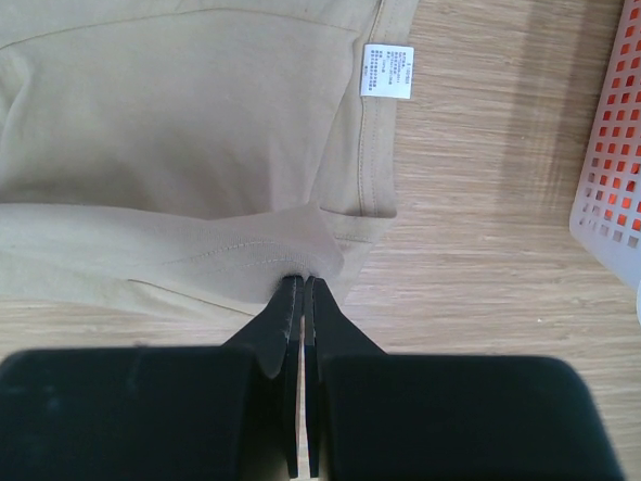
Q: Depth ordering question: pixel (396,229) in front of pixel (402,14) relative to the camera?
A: no
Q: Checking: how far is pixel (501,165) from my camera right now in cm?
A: 30.4 cm
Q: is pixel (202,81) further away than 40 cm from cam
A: no
